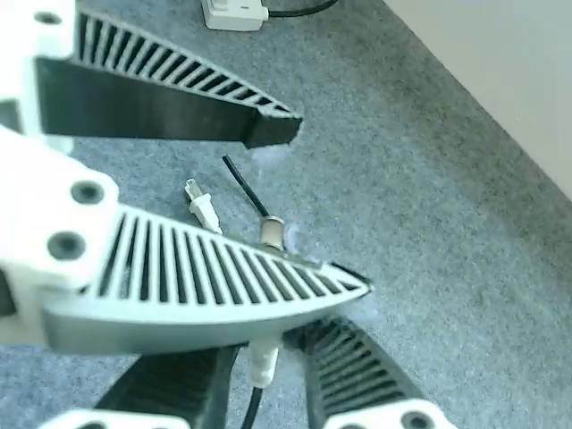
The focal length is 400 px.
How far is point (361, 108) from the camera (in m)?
0.393
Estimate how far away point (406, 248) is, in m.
0.372
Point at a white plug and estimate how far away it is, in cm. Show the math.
Position in the image: (237, 15)
Edges: (204, 15), (268, 15)
Apparent size = 268 - 204 = 64 px
Actual size: about 5.5 cm
Depth = focal length * actual size / apparent size = 400 * 5.5 / 64 = 34.4 cm
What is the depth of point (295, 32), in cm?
38.3
